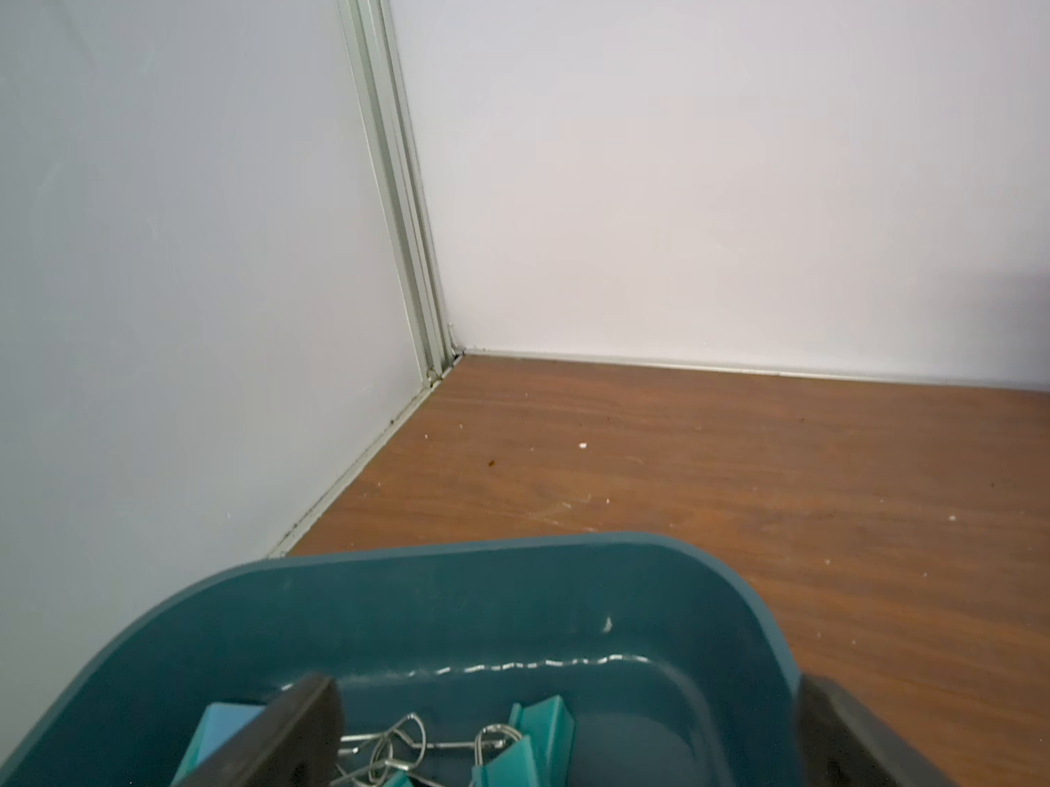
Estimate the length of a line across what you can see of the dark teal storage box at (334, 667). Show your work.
Physical span ≈ 24.0 cm
Edges: (86, 667), (796, 667)
Apparent span = 796 − 86 = 710 px
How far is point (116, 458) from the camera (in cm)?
24.6
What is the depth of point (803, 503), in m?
0.30
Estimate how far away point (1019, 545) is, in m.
0.26
